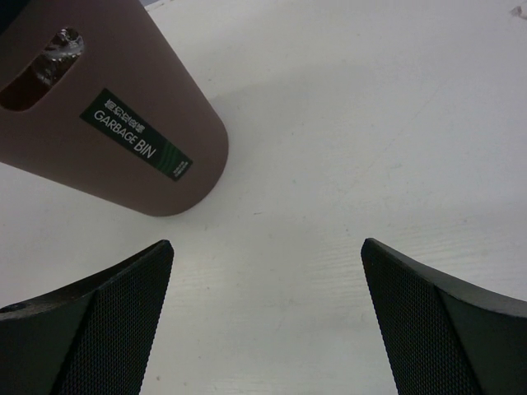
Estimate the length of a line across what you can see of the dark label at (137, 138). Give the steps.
Real size ≈ 2.6 cm
Opposite edges: (128, 150), (148, 124)
Size in pixels = √((148 − 128)² + (150 − 124)²) = 33 px
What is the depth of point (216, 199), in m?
0.37
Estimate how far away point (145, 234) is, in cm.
38.9
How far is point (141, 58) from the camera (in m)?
0.24
